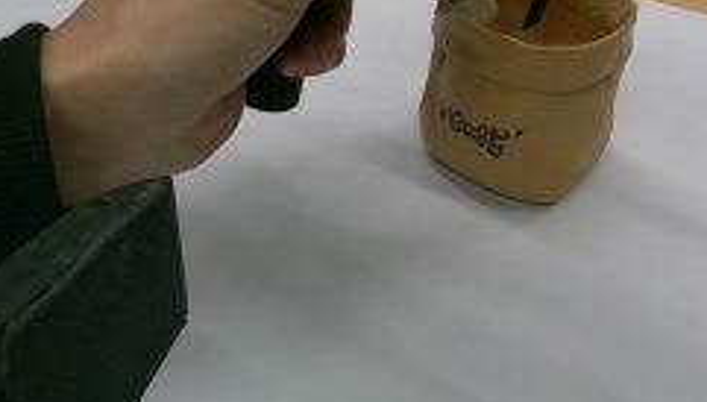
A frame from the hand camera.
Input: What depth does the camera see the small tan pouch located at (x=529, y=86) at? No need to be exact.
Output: About 9 inches.
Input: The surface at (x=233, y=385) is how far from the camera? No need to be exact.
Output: 9 inches, roughly.
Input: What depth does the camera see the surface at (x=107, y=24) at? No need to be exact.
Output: Around 7 inches.
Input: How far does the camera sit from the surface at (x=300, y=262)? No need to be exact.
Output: Around 10 inches.
